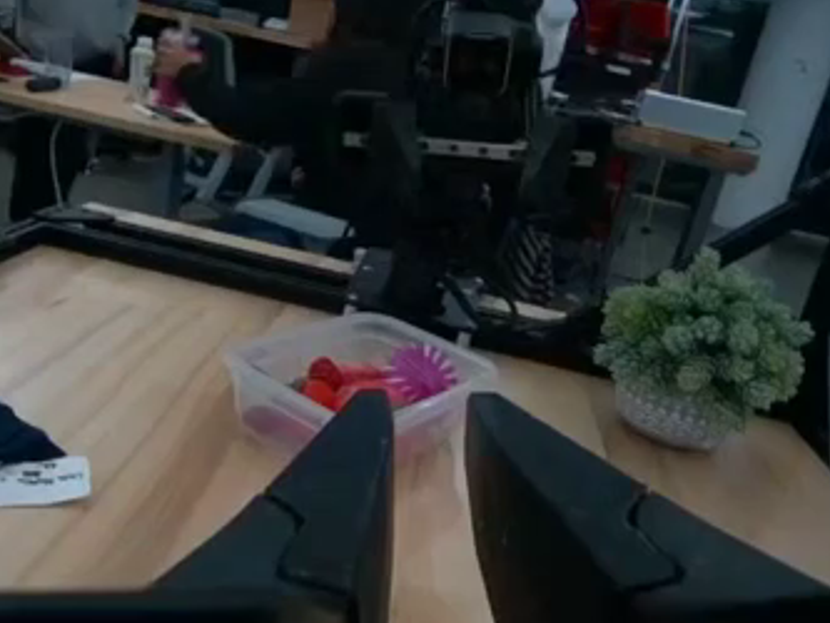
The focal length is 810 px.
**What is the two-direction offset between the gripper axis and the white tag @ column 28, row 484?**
0.182 m left and 0.181 m down

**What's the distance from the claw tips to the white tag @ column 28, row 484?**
0.367 m

